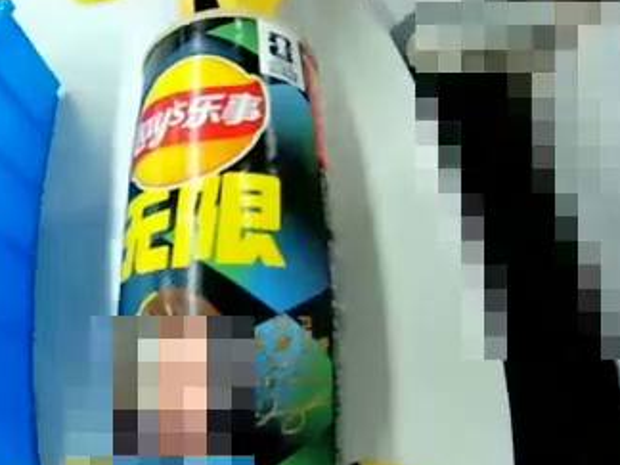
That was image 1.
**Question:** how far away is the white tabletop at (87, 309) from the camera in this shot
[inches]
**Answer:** 5.9 inches

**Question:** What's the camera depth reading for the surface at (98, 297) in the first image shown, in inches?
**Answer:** 6.0 inches

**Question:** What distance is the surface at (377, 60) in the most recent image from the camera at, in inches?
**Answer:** 8.0 inches

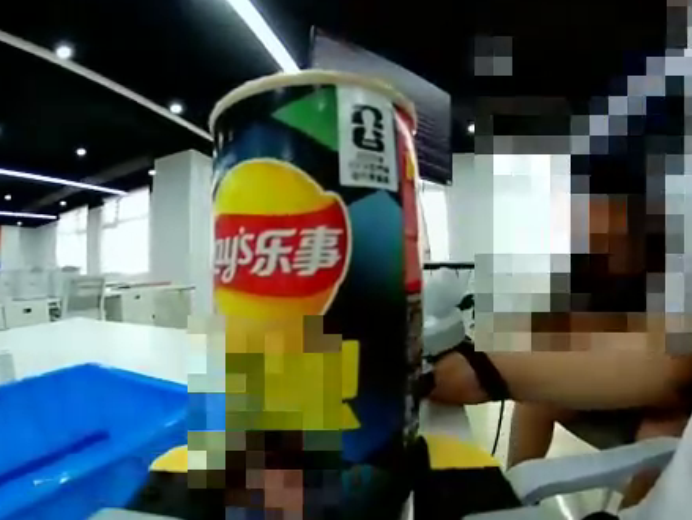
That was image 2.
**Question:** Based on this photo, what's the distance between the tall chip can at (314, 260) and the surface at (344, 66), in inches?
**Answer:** 36.5 inches

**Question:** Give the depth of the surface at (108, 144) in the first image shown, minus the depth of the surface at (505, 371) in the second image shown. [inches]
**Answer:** -4.8 inches

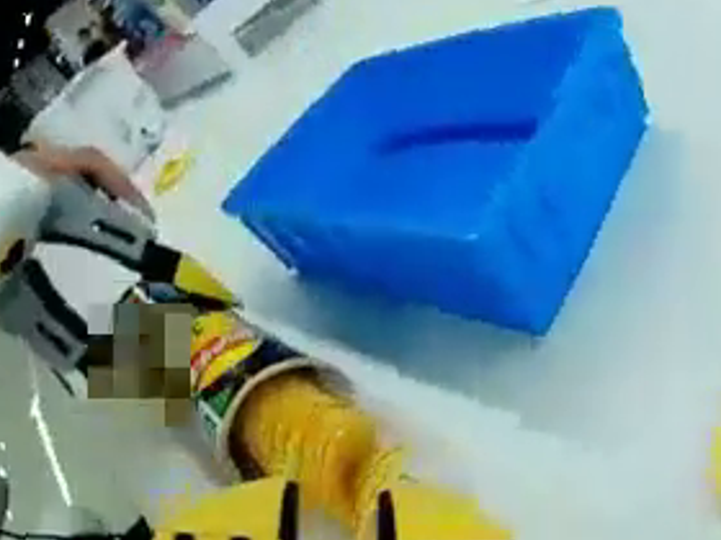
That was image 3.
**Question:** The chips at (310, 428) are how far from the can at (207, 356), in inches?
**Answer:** 2.9 inches

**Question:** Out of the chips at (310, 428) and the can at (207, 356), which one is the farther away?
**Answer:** The can

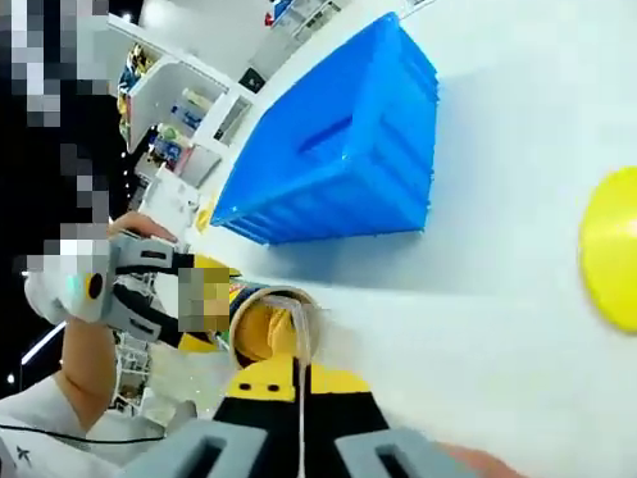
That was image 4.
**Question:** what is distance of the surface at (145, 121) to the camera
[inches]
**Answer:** 46.4 inches

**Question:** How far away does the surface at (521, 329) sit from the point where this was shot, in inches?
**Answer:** 3.5 inches

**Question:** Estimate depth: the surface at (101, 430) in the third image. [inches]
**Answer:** 15.2 inches

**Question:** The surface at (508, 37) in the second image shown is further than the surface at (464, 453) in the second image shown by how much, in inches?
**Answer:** 85.8 inches

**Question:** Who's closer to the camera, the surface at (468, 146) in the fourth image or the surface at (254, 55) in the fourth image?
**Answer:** The surface at (468, 146) in the fourth image

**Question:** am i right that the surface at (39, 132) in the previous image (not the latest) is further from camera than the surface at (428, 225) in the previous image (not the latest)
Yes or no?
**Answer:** Yes

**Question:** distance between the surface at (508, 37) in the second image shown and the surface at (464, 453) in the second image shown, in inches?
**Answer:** 133.1 inches

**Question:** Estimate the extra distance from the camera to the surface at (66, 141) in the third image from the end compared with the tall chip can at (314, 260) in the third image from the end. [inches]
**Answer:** 120.4 inches

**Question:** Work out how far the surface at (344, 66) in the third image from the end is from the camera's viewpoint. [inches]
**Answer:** 32.4 inches

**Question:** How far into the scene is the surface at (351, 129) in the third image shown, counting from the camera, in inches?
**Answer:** 15.9 inches

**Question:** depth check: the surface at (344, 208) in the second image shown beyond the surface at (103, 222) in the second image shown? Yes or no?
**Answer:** No

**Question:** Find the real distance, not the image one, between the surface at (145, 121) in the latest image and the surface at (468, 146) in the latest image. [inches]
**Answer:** 63.0 inches

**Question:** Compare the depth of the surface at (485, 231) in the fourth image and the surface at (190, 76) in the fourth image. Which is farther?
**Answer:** The surface at (190, 76) in the fourth image

